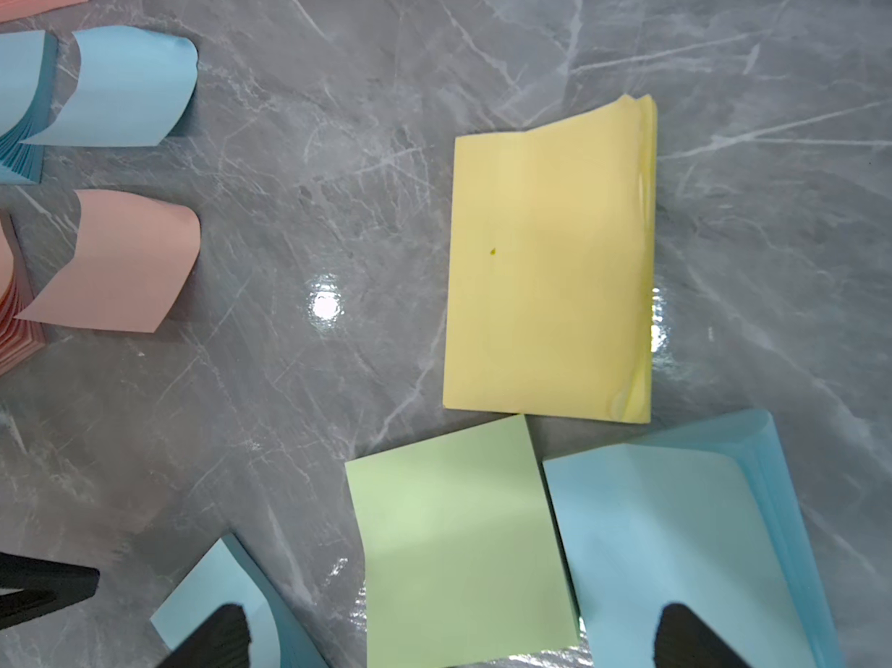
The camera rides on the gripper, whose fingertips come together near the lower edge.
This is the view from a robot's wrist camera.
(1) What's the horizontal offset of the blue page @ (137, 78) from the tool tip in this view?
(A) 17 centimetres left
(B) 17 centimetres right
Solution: A
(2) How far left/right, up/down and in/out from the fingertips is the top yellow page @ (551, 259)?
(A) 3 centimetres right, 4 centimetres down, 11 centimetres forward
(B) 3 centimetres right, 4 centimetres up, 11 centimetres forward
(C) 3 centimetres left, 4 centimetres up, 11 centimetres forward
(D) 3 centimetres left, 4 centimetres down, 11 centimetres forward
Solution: B
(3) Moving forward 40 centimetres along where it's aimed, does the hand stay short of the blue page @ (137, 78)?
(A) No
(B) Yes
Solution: A
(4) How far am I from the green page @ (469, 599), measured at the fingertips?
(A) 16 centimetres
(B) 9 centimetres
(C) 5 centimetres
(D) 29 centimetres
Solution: B
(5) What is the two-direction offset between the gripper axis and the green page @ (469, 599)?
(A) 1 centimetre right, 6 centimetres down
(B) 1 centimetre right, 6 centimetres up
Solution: A
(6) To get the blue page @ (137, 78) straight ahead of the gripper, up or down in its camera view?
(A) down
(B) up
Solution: B
